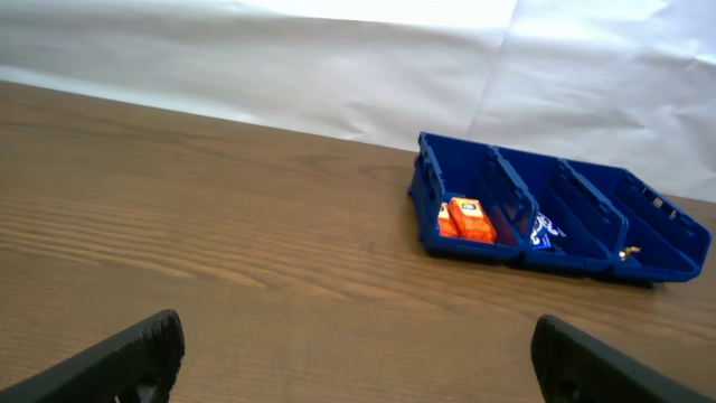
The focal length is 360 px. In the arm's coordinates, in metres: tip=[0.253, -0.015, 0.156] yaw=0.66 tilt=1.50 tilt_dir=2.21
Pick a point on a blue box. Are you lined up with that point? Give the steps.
Blue box: at (612, 216)
Going straight down, the gripper lands: below the picture
Gap right in the picture ≈ 0.277 m
Gap up in the picture ≈ 0.266 m
Picture right, in the arm's axes = (cos(yaw), sin(yaw)) = (cos(0.66), sin(0.66)) = (0.790, 0.613)
Picture up, in the arm's axes = (-sin(yaw), cos(yaw)) = (-0.613, 0.790)
Move = gap right × picture right + gap up × picture up = 0.277 × (0.790, 0.613) + 0.266 × (-0.613, 0.790) = (0.056, 0.380) m
Goal = tip + move = (0.253, -0.015) + (0.056, 0.380) = (0.309, 0.365) m
Length of the move = √(0.056² + 0.380²) = 0.384 m
Lined up (within 0.02 m)? 0.384 ≥ 0.02, so no
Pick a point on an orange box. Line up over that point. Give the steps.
Orange box: at (473, 224)
Going straight down, the gripper lands: below the picture
Gap right in the picture ≈ 0.146 m
Gap up in the picture ≈ 0.275 m
Picture right, in the arm's axes = (cos(yaw), sin(yaw)) = (cos(0.66), sin(0.66)) = (0.790, 0.613)
Picture up, in the arm's axes = (-sin(yaw), cos(yaw)) = (-0.613, 0.790)
Move = gap right × picture right + gap up × picture up = 0.146 × (0.790, 0.613) + 0.275 × (-0.613, 0.790) = (-0.053, 0.307) m
Goal = tip + move = (0.253, -0.015) + (-0.053, 0.307) = (0.200, 0.292) m
Length of the move = √((-0.053)² + 0.307²) = 0.312 m
Lined up before the move (within 0.02 m)? 0.312 ≥ 0.02, so no
